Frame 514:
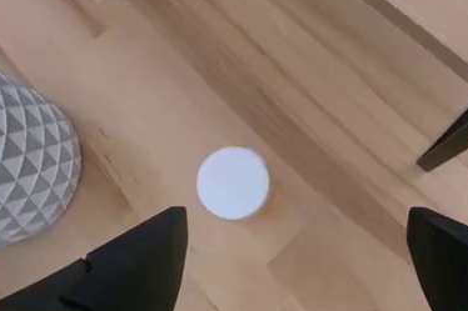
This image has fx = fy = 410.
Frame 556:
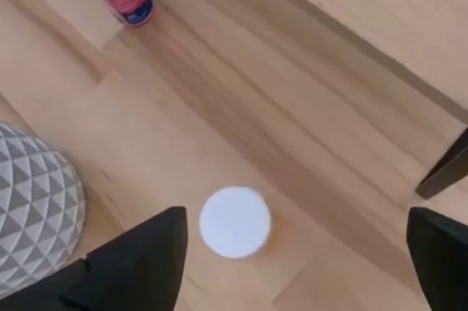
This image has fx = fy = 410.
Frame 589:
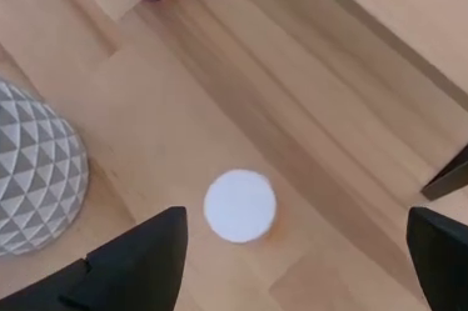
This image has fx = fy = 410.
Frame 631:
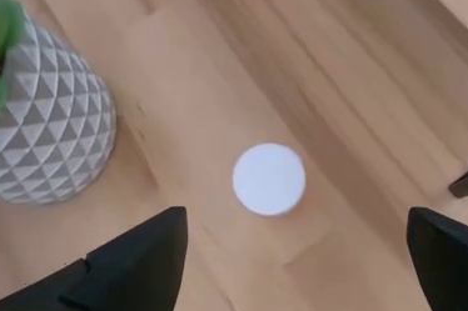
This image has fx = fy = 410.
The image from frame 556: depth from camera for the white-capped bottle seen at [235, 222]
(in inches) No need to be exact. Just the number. 10
